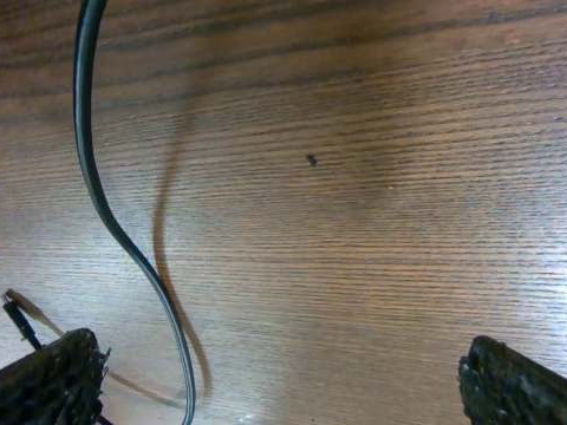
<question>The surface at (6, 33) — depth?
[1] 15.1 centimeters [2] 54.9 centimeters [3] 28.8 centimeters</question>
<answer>1</answer>
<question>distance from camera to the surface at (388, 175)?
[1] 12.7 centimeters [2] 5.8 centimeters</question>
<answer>1</answer>
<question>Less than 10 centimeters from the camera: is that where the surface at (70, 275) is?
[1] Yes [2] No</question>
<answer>2</answer>
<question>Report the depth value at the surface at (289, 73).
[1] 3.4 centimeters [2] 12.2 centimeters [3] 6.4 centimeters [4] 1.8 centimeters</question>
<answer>2</answer>
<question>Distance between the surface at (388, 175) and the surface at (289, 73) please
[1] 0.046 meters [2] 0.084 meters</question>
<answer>1</answer>
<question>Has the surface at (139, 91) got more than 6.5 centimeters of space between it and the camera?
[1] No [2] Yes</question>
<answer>2</answer>
